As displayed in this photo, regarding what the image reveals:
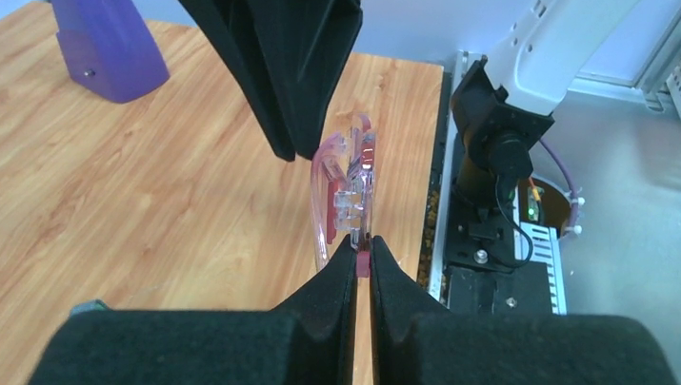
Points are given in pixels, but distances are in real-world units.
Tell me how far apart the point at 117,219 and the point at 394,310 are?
425mm

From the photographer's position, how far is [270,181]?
471 mm

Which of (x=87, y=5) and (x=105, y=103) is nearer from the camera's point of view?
(x=87, y=5)

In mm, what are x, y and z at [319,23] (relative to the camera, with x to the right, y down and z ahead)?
(-9, -75, 182)

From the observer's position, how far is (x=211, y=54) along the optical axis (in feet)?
2.095

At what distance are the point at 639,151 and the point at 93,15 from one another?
2.279 feet

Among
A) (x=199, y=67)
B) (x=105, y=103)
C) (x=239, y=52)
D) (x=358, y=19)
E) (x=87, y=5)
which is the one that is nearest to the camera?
(x=239, y=52)

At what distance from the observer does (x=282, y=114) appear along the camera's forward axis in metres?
0.196

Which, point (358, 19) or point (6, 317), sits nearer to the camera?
point (358, 19)

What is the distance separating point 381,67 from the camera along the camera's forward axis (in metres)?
0.630

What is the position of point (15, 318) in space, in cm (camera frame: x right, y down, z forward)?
(-27.5, 10.8, 36.2)

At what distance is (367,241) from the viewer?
127mm

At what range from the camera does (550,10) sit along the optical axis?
28.7 centimetres

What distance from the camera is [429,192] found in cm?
46.9

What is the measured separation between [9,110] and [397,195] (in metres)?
0.500

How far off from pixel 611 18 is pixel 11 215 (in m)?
0.566

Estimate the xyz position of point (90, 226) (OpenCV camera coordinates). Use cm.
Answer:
(-25.0, 3.4, 42.6)

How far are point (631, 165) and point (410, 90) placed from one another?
0.307 meters

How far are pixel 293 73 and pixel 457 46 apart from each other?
1.822 feet

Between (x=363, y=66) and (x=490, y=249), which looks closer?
(x=490, y=249)

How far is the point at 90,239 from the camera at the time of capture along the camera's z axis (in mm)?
415

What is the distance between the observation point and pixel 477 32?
63.3 centimetres

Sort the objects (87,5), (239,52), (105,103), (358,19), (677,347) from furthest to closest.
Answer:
(105,103), (87,5), (677,347), (358,19), (239,52)
